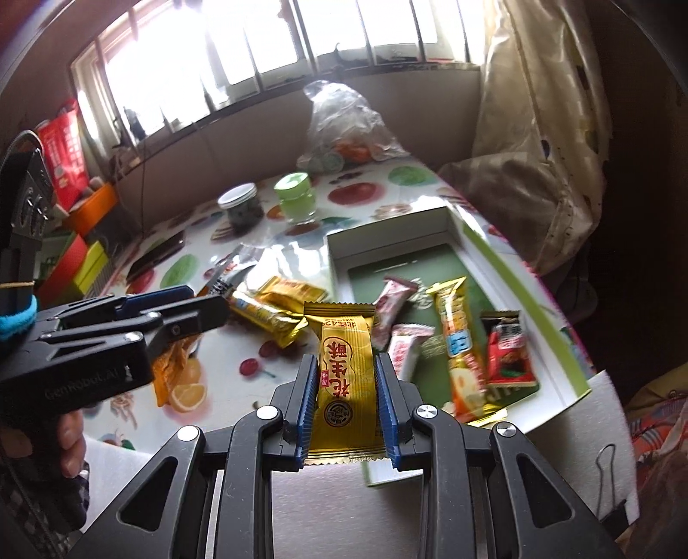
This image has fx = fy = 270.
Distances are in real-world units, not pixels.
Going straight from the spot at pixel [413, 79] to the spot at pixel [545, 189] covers 414 mm.
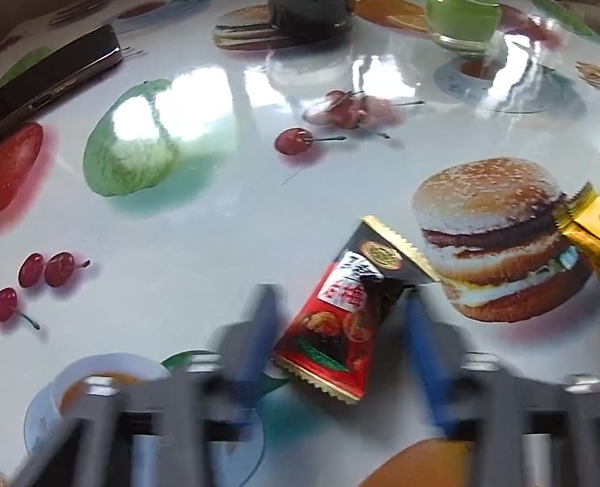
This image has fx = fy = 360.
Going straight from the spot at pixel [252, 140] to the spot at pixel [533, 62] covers 226 mm.
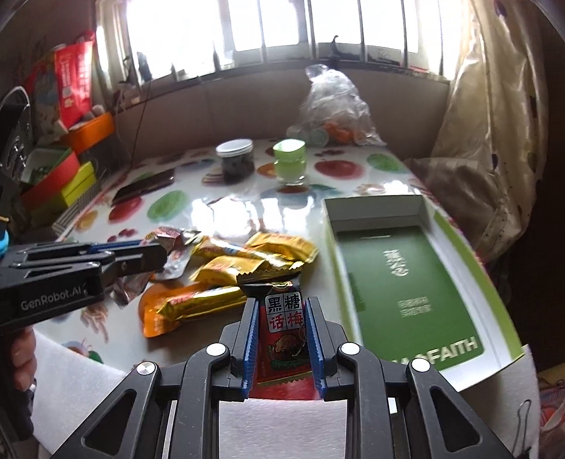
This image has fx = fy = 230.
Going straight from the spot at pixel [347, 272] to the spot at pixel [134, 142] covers 760 mm.
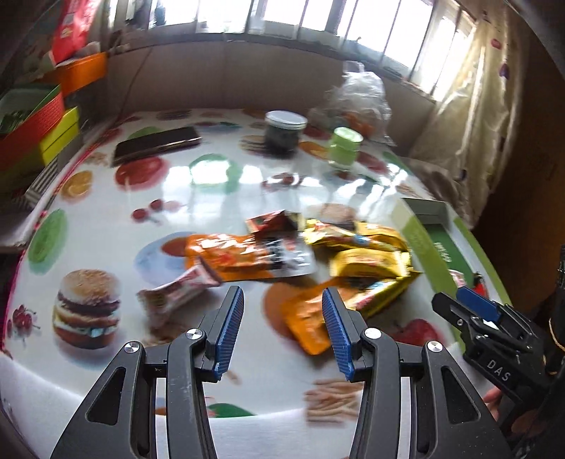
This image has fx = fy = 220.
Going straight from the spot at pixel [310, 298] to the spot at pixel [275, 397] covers 93 mm.
